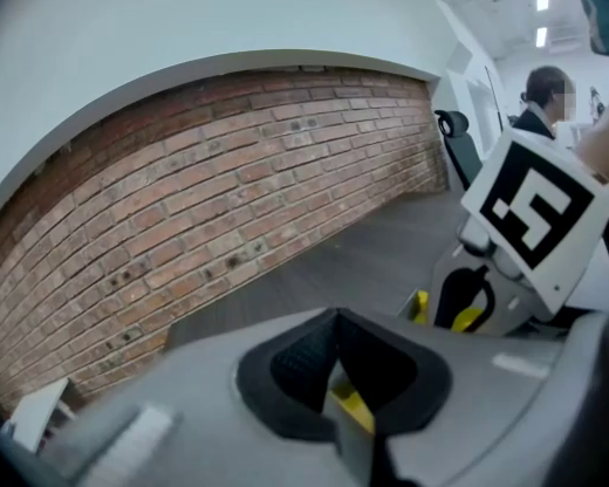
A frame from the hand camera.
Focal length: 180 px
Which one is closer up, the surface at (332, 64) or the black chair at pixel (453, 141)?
surface at (332, 64)

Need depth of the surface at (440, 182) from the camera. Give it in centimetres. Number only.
98.6

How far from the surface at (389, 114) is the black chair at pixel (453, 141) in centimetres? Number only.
35.8

